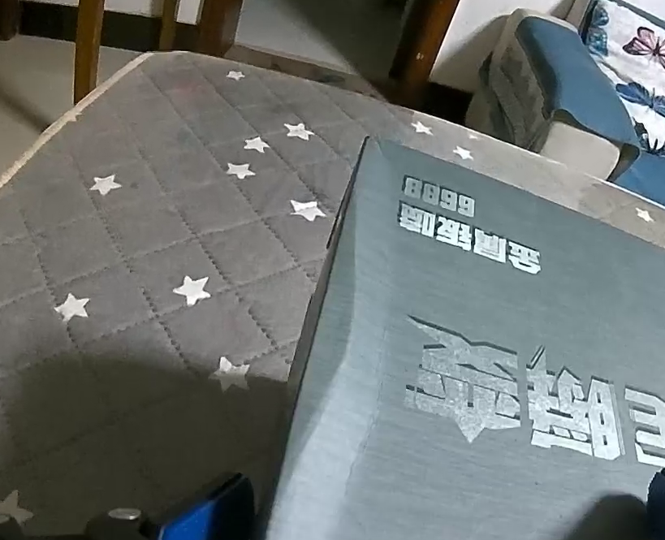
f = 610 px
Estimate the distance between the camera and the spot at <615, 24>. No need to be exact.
approx. 6 feet
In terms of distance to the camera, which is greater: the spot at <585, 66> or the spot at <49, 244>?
the spot at <585, 66>
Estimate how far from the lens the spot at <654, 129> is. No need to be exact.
approx. 6 feet
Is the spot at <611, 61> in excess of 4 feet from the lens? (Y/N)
Y
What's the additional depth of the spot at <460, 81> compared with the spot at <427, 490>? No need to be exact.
approx. 7 feet
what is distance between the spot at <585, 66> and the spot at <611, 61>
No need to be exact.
approx. 1 foot
